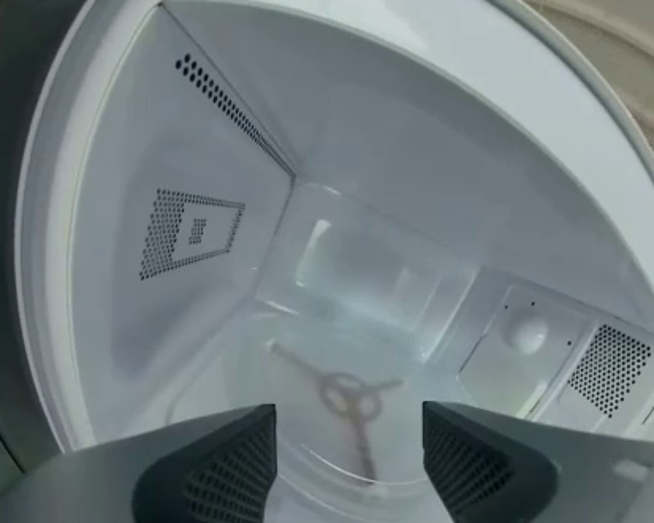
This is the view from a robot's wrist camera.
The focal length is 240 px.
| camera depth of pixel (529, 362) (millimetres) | 159 |
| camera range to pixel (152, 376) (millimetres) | 116 |
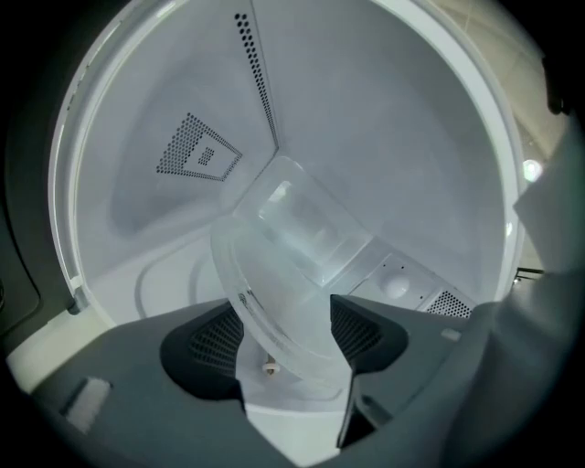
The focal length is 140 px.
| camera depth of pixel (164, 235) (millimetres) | 105 |
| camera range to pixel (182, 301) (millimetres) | 93 |
